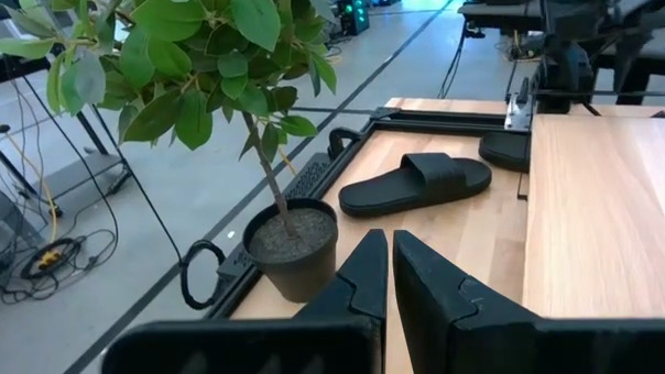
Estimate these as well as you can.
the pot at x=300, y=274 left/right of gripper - left
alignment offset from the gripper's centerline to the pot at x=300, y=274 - left by 8 cm, then down by 19 cm
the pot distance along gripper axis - 26 cm
